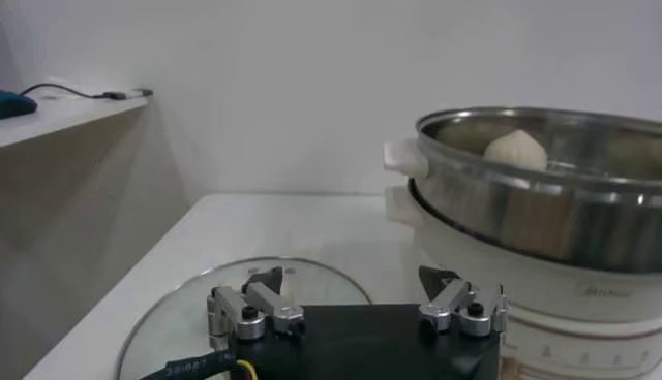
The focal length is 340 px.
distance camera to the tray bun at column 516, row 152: 17 in.
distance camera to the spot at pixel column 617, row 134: 16 in.
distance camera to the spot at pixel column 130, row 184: 30 in.
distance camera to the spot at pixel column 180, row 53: 25 in.
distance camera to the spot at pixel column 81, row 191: 30 in.
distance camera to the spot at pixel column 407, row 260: 20 in.
